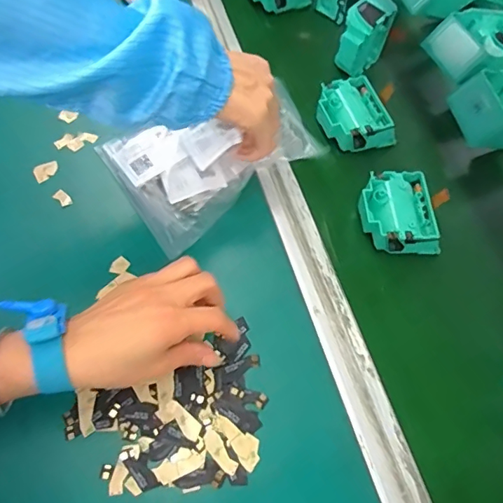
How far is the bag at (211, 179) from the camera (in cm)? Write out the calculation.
Endpoints: (130, 204), (291, 97)
Physical span ~ 19.3 cm
Apparent span = sqrt((291 - 130)**2 + (204 - 97)**2) = 193 px
Focal length ~ 470 px
Distance = focal length * physical span / apparent span = 470 * 19.3 / 193 = 47.0 cm
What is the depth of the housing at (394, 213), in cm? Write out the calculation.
Endpoints: (398, 172), (398, 254)
Physical span ~ 8.1 cm
Apparent span = 254 - 172 = 82 px
Distance = focal length * physical span / apparent span = 470 * 8.1 / 82 = 46.4 cm
